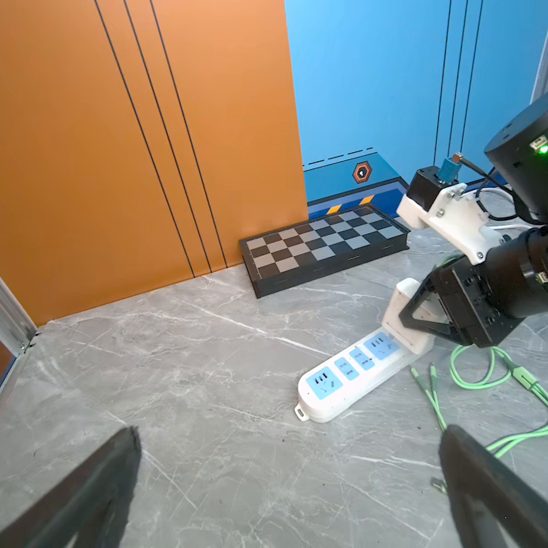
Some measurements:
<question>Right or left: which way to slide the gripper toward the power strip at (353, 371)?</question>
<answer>It's right for the power strip at (353, 371).</answer>
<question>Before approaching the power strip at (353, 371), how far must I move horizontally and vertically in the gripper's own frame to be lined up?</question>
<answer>It's 75 millimeters to the right and 182 millimeters down.</answer>
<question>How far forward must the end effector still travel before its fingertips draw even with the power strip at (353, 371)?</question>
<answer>I'd say 215 millimeters.</answer>
